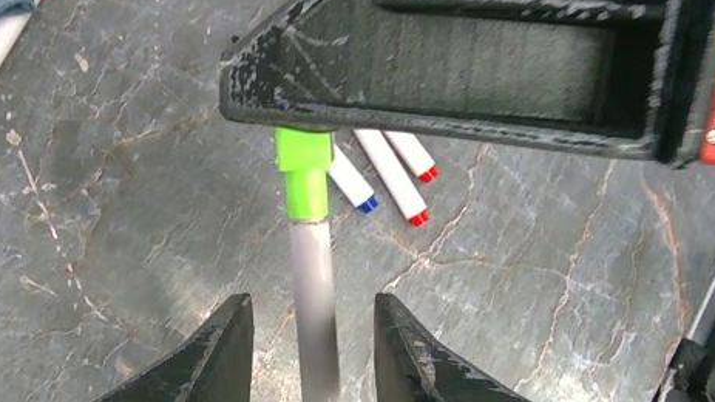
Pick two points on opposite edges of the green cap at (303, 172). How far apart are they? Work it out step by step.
True span ≈ 1.9 cm
Endpoints: (303, 132), (303, 220)
Span in pixels = 220 - 132 = 88 px
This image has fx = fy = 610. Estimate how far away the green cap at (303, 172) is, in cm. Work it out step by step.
Depth = focal length · true span / span in pixels = 610 · 1.9 / 88 = 13.2 cm
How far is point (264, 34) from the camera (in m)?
0.116
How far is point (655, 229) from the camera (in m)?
0.316
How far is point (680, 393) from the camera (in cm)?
29.9
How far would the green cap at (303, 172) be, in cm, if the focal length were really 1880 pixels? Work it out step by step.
Depth = focal length · true span / span in pixels = 1880 · 1.9 / 88 = 40.6 cm
